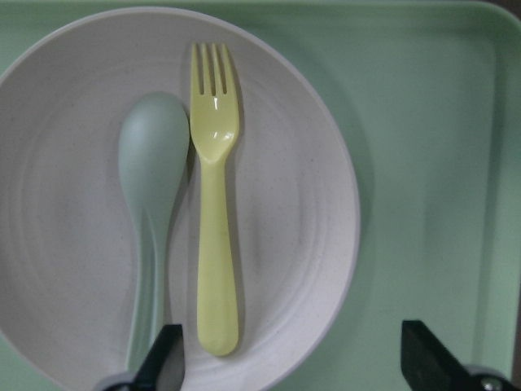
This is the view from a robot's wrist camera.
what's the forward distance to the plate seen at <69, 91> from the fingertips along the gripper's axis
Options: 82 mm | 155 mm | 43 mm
43 mm
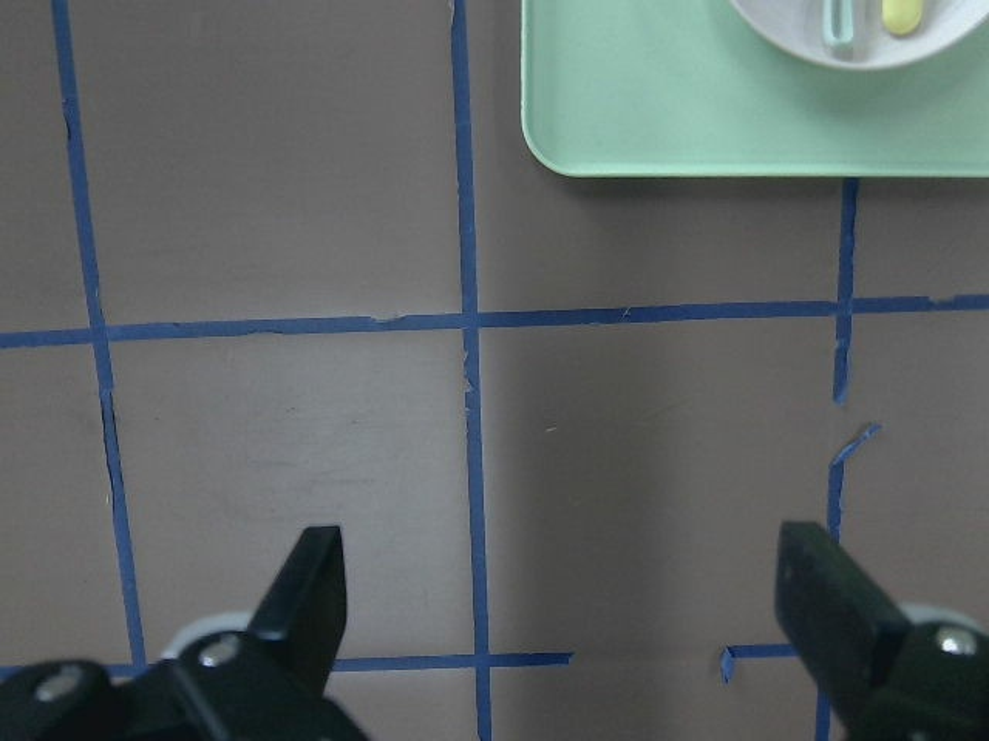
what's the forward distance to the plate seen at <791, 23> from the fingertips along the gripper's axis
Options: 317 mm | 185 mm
317 mm
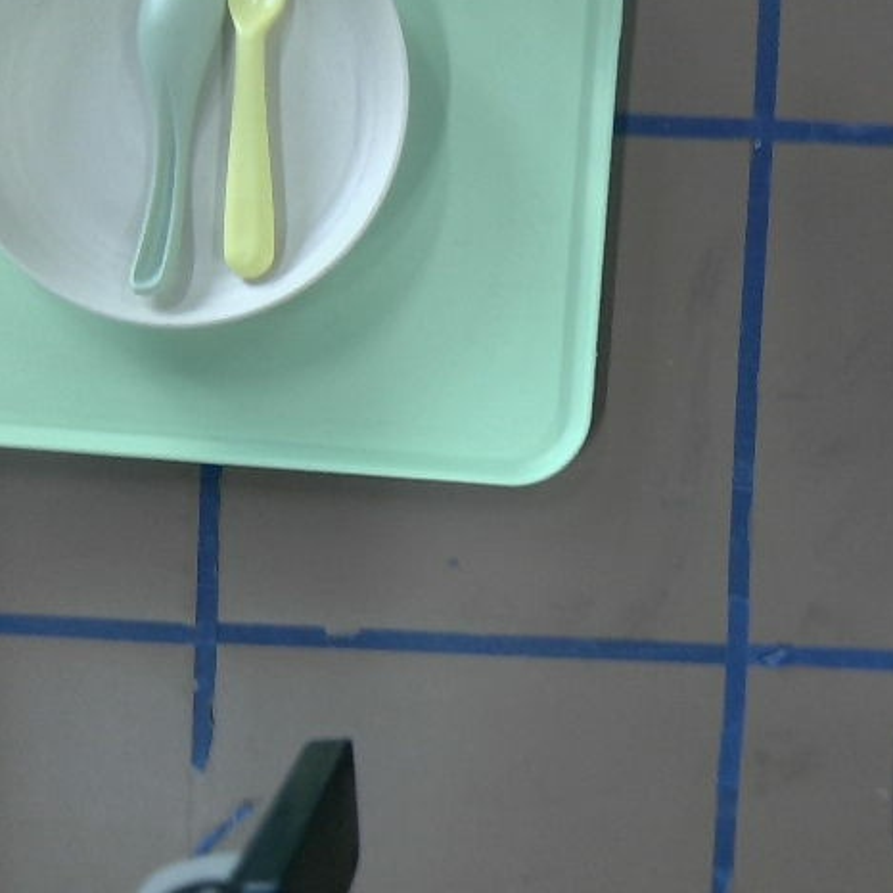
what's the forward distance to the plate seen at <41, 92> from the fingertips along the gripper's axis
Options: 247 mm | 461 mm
247 mm
